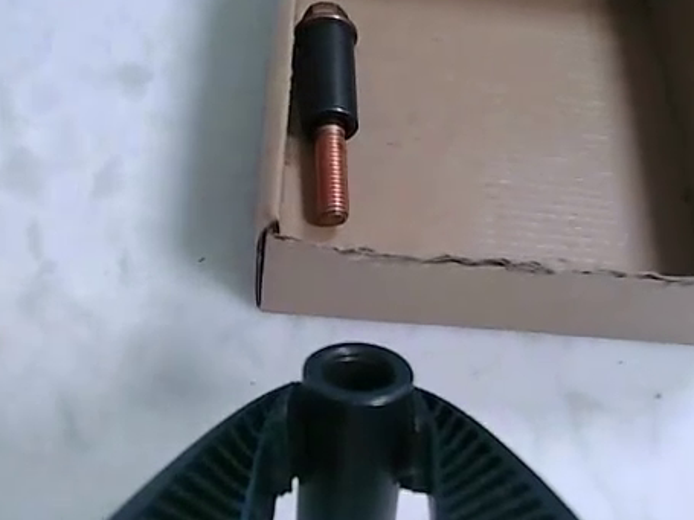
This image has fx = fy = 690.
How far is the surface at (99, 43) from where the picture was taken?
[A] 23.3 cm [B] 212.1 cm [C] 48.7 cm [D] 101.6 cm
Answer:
A
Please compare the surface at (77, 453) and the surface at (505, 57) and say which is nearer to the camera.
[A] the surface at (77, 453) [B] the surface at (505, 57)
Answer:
A
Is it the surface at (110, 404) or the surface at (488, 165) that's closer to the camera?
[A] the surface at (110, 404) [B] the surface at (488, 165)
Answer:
A
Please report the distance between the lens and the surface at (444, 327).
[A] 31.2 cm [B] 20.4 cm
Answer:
B
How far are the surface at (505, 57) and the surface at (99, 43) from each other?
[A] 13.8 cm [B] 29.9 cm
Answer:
A
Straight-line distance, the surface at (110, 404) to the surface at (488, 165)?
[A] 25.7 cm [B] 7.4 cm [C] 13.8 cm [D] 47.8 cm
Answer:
C
